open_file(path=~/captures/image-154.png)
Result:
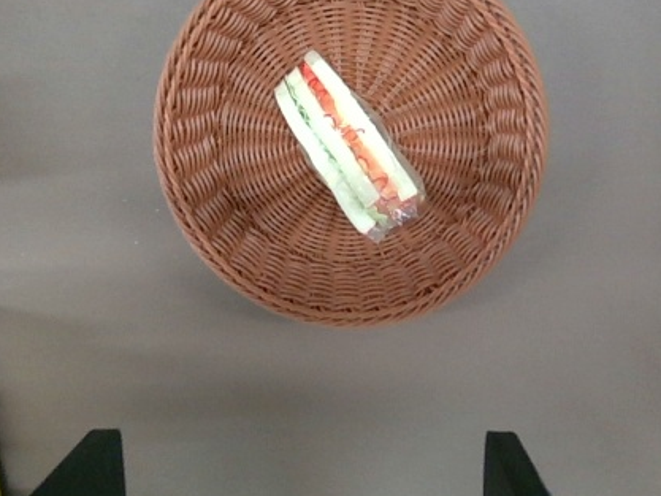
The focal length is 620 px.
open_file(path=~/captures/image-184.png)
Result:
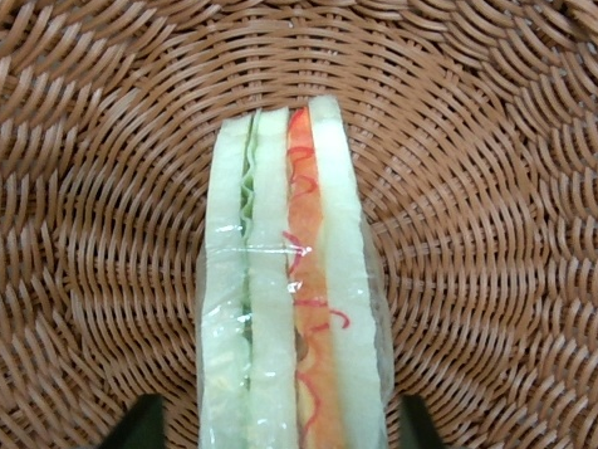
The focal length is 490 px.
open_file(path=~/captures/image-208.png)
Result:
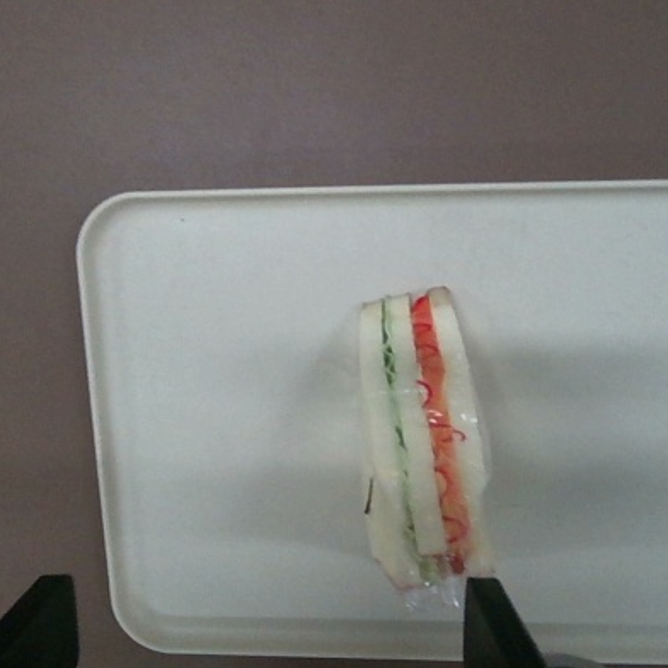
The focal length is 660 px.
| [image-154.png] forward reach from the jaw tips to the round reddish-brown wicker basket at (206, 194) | 34.1 cm |
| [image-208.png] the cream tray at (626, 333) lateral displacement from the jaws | right: 17.0 cm |
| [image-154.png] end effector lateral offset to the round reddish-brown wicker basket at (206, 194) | left: 10.4 cm |
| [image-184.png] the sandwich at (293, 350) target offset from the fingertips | right: 0.5 cm, up: 3.2 cm, back: 2.8 cm |
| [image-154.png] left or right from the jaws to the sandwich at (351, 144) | right |
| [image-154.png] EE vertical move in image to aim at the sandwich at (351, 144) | up |
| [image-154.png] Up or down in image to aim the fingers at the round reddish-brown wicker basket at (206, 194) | up |
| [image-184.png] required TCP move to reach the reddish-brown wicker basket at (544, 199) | right: 10.8 cm, up: 6.8 cm, forward: 5.6 cm |
